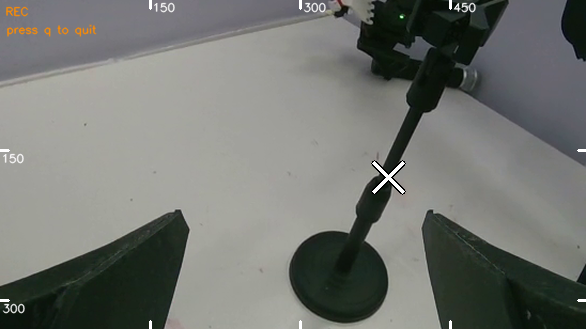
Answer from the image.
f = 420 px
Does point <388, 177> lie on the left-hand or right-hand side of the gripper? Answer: Right, that's it.
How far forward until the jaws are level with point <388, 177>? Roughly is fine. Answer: Approximately 6 in.
